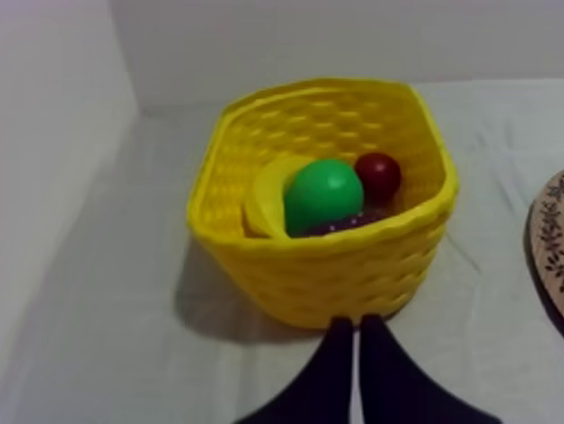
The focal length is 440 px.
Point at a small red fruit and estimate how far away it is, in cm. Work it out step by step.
Pixel: (378, 175)
Endpoints: (373, 153), (388, 206)
Apparent size = √((388 - 373)² + (206 - 153)²) = 55 px
Actual size ≈ 5.2 cm
Distance = focal length × actual size / apparent size = 440 × 5.2 / 55 = 41.6 cm
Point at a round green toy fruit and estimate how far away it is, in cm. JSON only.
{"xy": [323, 194], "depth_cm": 36.3}
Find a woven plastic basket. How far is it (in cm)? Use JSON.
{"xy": [328, 271], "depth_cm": 25.2}
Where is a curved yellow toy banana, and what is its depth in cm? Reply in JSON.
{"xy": [262, 197], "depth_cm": 38.5}
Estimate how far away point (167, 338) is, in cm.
32.1
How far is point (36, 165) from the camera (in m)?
0.40
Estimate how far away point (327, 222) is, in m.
0.37
